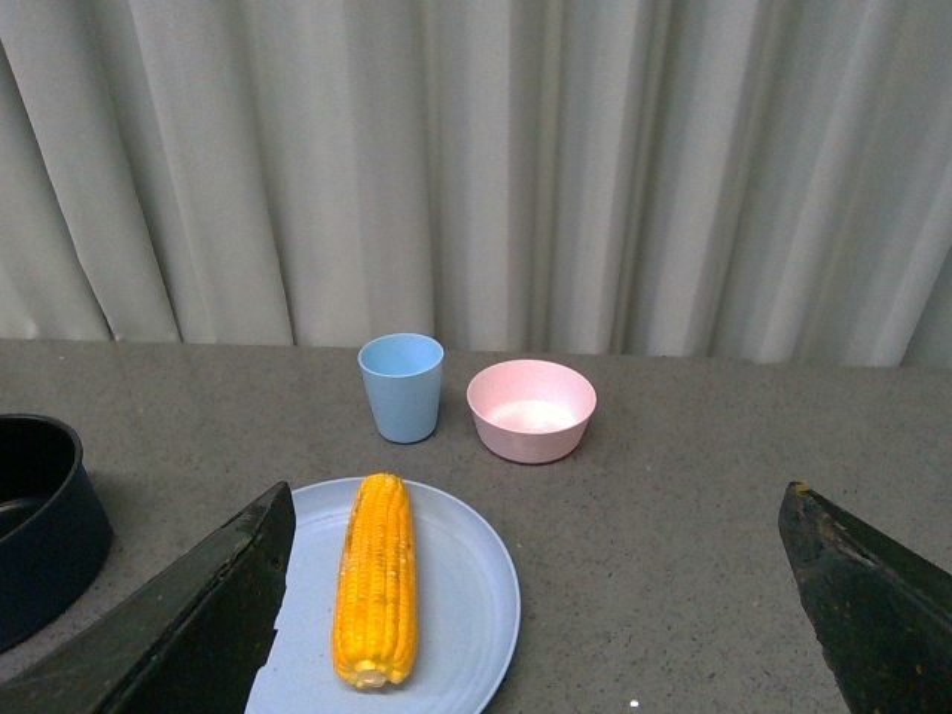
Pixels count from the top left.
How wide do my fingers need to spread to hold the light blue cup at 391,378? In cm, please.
~6.5cm
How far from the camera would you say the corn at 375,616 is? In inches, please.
~13.4in
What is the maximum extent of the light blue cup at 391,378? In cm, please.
~10.7cm
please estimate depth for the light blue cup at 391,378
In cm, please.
~51.3cm
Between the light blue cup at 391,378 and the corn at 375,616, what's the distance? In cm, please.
~21.8cm
